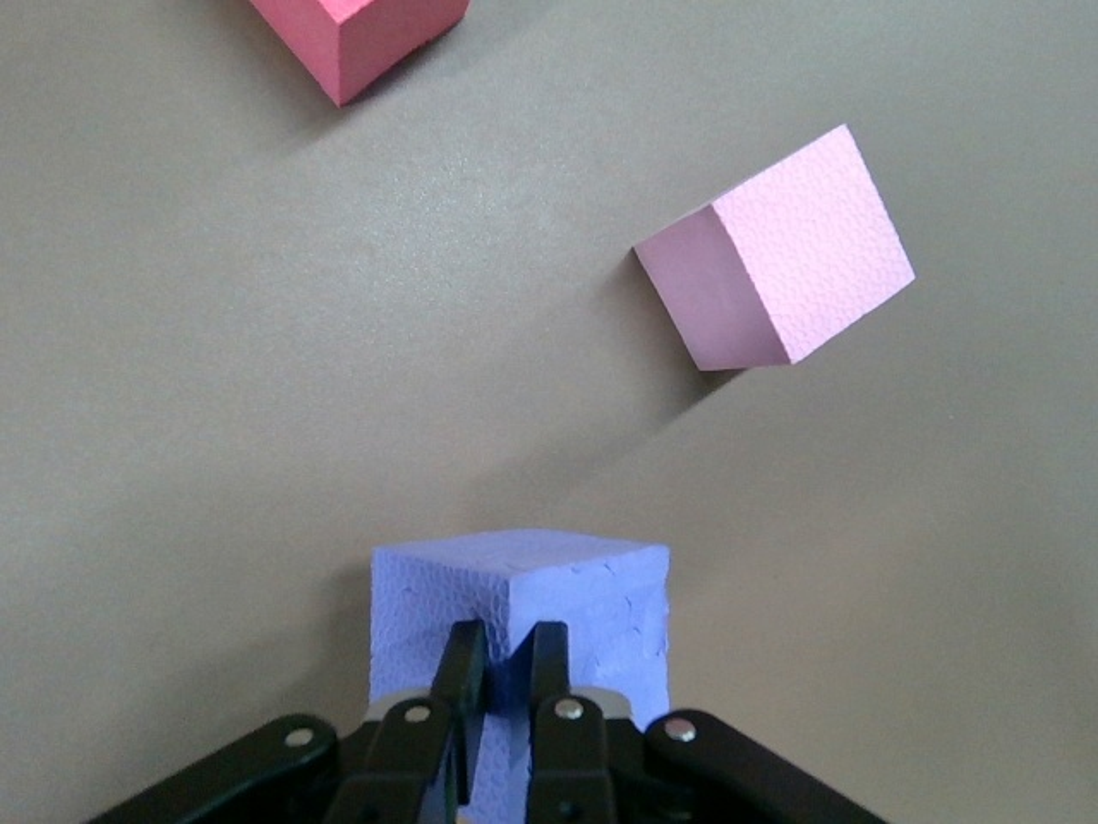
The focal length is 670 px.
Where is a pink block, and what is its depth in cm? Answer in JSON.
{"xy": [764, 273], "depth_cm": 21.1}
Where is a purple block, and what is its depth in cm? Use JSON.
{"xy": [517, 579], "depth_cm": 15.4}
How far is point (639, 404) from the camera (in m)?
0.267
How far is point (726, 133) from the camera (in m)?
0.273
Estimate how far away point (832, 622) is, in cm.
30.0
